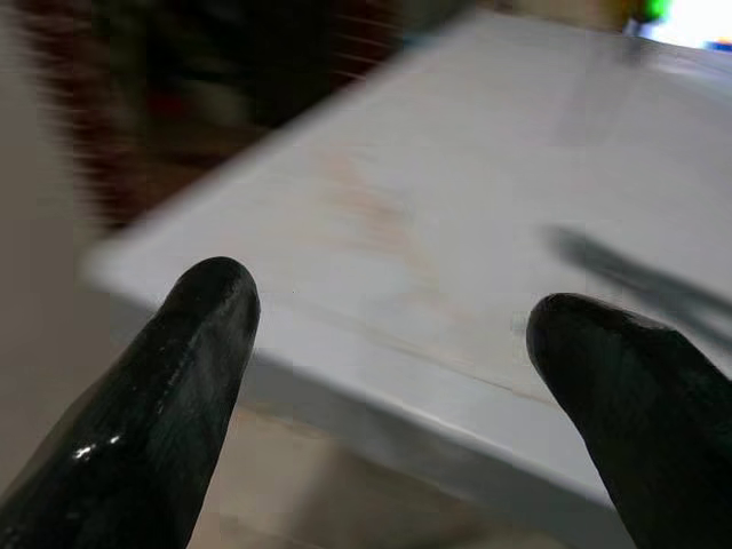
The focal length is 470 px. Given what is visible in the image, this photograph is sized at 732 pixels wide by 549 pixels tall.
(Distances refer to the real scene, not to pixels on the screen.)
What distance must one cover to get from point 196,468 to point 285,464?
2.802ft

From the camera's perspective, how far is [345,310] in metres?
0.21

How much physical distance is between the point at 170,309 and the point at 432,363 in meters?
0.13

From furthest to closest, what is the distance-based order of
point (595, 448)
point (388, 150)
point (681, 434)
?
point (388, 150)
point (595, 448)
point (681, 434)

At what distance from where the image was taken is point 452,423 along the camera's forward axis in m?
0.17

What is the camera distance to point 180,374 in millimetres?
64

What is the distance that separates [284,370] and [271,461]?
0.75 metres

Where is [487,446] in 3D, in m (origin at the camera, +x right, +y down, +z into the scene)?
(0.042, 0.061, 0.164)

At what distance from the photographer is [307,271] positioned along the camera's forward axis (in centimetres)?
22.6

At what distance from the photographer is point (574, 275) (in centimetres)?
23.7

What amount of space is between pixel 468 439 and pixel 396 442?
0.104 feet

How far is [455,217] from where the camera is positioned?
0.888ft

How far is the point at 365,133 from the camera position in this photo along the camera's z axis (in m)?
0.35

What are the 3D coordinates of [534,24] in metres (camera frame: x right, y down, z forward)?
(0.308, -0.462, 0.850)

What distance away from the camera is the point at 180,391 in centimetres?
6.3

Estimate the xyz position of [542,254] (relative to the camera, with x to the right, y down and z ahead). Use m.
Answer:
(0.094, -0.011, 0.249)

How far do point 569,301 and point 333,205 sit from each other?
0.20 m

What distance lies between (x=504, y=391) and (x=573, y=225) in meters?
0.14

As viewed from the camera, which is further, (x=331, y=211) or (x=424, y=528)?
(x=424, y=528)

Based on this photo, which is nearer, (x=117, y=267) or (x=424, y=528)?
(x=117, y=267)

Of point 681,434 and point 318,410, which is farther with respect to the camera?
point 318,410

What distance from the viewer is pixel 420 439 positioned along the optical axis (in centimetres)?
17.7

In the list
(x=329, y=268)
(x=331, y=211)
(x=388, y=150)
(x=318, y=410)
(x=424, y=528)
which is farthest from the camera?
(x=424, y=528)
